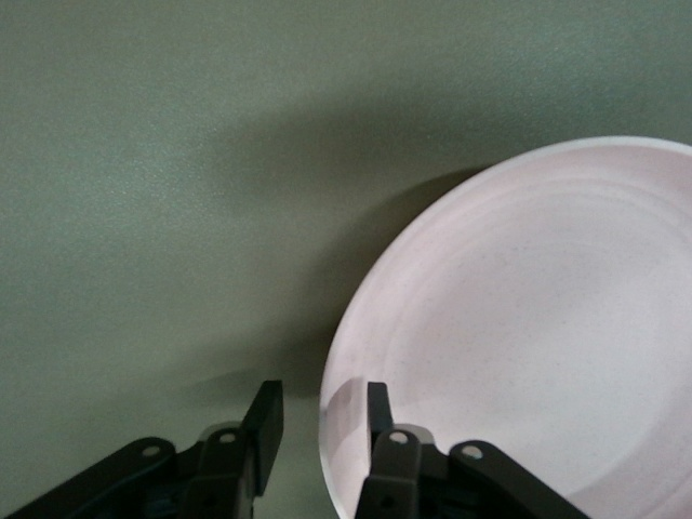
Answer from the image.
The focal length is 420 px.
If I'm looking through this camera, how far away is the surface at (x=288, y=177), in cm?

Roughly 15.1 cm from the viewpoint.

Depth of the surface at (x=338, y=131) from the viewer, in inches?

The surface at (x=338, y=131) sits about 5.9 in away.

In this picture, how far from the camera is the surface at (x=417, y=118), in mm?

150 mm or so.

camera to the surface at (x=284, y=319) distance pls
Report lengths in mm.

164 mm.

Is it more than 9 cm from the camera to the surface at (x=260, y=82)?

yes

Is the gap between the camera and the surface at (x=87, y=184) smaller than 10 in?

yes

